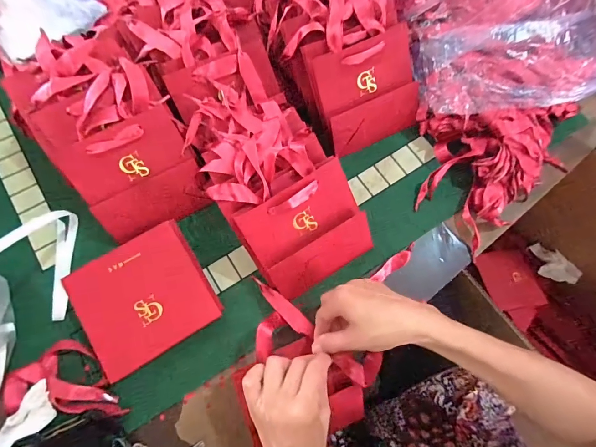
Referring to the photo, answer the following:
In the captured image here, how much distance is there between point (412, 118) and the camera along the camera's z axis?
488mm

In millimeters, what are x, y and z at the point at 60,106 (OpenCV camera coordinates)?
(-276, -136, 399)

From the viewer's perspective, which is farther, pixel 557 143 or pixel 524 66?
pixel 557 143

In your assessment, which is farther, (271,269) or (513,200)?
(513,200)

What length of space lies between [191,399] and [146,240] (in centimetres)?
20.3

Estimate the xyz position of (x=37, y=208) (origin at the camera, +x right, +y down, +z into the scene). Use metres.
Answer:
(-0.354, -0.020, 0.465)

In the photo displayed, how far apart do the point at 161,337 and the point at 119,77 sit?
31.1 cm

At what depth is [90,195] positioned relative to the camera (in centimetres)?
41.5

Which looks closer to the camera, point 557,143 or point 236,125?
point 236,125

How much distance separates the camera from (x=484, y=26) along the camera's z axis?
43.2 cm

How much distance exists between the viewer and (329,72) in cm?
43.5

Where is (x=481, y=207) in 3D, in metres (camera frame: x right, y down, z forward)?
(0.249, -0.021, 0.448)

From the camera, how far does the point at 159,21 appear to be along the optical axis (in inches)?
17.98

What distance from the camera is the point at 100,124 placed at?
405 millimetres

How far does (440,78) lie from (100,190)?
1.522ft

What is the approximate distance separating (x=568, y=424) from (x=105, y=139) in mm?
568

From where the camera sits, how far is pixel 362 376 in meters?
0.37

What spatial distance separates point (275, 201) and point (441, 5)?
1.211 ft

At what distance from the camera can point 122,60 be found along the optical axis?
0.40m

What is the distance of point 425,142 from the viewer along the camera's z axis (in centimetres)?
50.1

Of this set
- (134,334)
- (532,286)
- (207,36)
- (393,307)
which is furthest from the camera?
(532,286)

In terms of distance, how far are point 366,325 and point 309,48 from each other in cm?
34.9

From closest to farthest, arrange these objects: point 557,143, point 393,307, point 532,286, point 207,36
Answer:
point 393,307 < point 207,36 < point 557,143 < point 532,286
